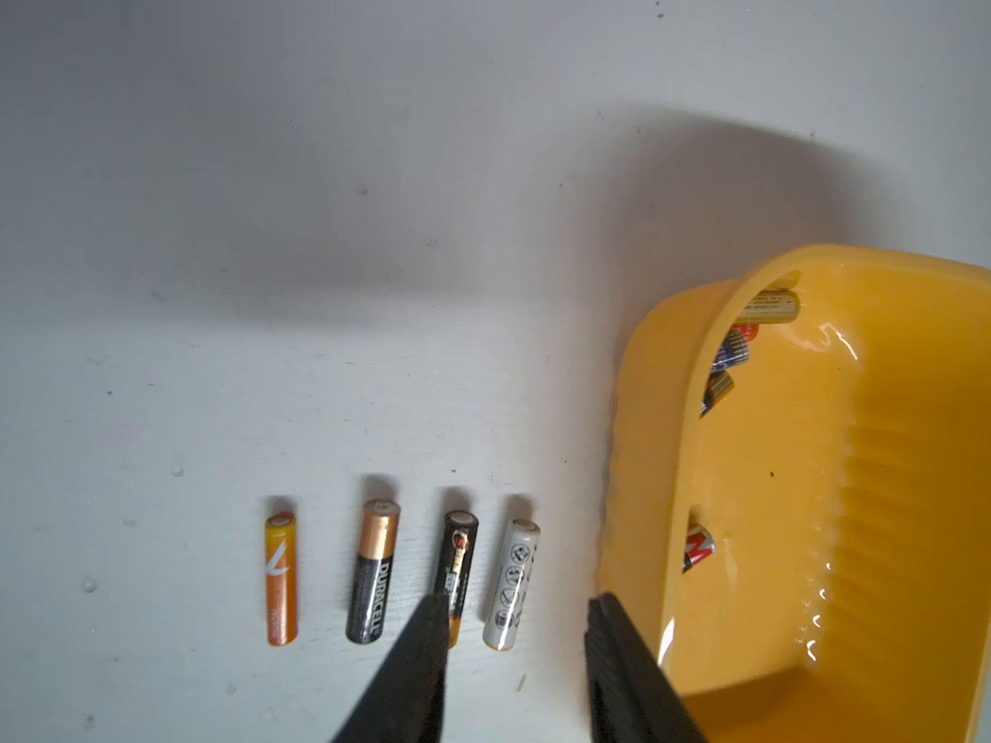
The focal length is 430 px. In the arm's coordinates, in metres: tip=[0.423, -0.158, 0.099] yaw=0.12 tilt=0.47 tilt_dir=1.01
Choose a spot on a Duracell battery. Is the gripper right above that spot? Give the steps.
Duracell battery: pixel (373, 576)
Going straight down, the gripper lands at: (460, 480)
Gap right in the image: about -0.034 m
Gap up in the image: about -0.026 m
Image right, in the arm's axes = (cos(yaw), sin(yaw)) = (cos(0.12), sin(0.12)) = (0.993, 0.120)
Image up, in the arm's axes = (-sin(yaw), cos(yaw)) = (-0.120, 0.993)
Move = gap right * image right + gap up * image up = -0.034 * (0.993, 0.120) + (-0.026) * (-0.120, 0.993) = (-0.031, -0.030) m
New position = tip + move = (0.423, -0.158) + (-0.031, -0.030) = (0.392, -0.188) m
Length of the move = sqrt((-0.031)^2 + (-0.030)^2) = 0.043 m
Lined up (within 0.02 m)? 0.043 >= 0.02, so no
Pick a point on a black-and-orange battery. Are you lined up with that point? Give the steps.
Black-and-orange battery: pixel (458, 563)
Going straight down, the gripper lands at: (460, 480)
Gap right in the image: about -0.003 m
Gap up in the image: about -0.027 m
Image right, in the arm's axes = (cos(yaw), sin(yaw)) = (cos(0.12), sin(0.12)) = (0.993, 0.120)
Image up, in the arm's axes = (-sin(yaw), cos(yaw)) = (-0.120, 0.993)
Move = gap right * image right + gap up * image up = -0.003 * (0.993, 0.120) + (-0.027) * (-0.120, 0.993) = (0.000, -0.027) m
New position = tip + move = (0.423, -0.158) + (0.000, -0.027) = (0.423, -0.185) m
Length of the move = sqrt(0.000^2 + (-0.027)^2) = 0.027 m
Lined up (within 0.02 m)? 0.027 >= 0.02, so no
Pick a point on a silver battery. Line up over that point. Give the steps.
Silver battery: pixel (512, 584)
Going straight down, the gripper lands at: (460, 480)
Gap right in the image: about 0.018 m
Gap up in the image: about -0.038 m
Image right, in the arm's axes = (cos(yaw), sin(yaw)) = (cos(0.12), sin(0.12)) = (0.993, 0.120)
Image up, in the arm's axes = (-sin(yaw), cos(yaw)) = (-0.120, 0.993)
Move = gap right * image right + gap up * image up = 0.018 * (0.993, 0.120) + (-0.038) * (-0.120, 0.993) = (0.022, -0.036) m
New position = tip + move = (0.423, -0.158) + (0.022, -0.036) = (0.445, -0.194) m
Length of the move = sqrt(0.022^2 + (-0.036)^2) = 0.042 m
Lined up to begin with (within 0.02 m)? 0.042 >= 0.02, so no
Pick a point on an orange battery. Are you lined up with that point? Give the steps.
Orange battery: pixel (281, 576)
Going straight down, the gripper lands at: (460, 480)
Gap right in the image: about -0.066 m
Gap up in the image: about -0.023 m
Image right, in the arm's axes = (cos(yaw), sin(yaw)) = (cos(0.12), sin(0.12)) = (0.993, 0.120)
Image up, in the arm's axes = (-sin(yaw), cos(yaw)) = (-0.120, 0.993)
Move = gap right * image right + gap up * image up = -0.066 * (0.993, 0.120) + (-0.023) * (-0.120, 0.993) = (-0.063, -0.031) m
New position = tip + move = (0.423, -0.158) + (-0.063, -0.031) = (0.360, -0.189) m
Length of the move = sqrt((-0.063)^2 + (-0.031)^2) = 0.070 m
Lined up (within 0.02 m)? 0.070 >= 0.02, so no
